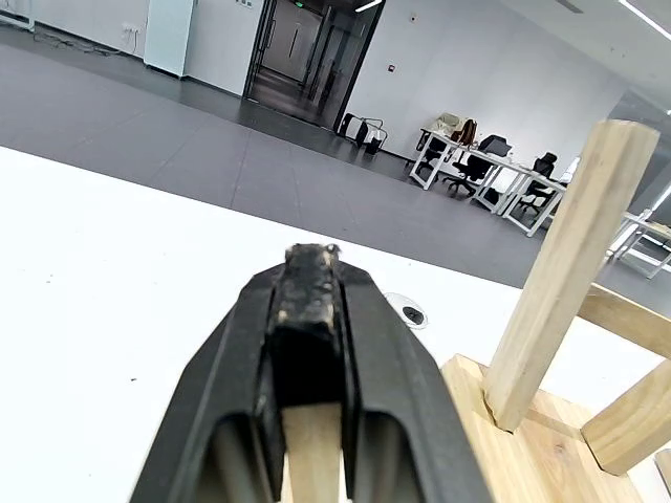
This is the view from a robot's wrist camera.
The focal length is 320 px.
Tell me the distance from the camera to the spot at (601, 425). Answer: It's roughly 26.5 centimeters from the lens.
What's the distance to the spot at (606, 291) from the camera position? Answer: Close to 20.8 centimeters.
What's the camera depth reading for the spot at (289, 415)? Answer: Somewhere near 6.8 centimeters.
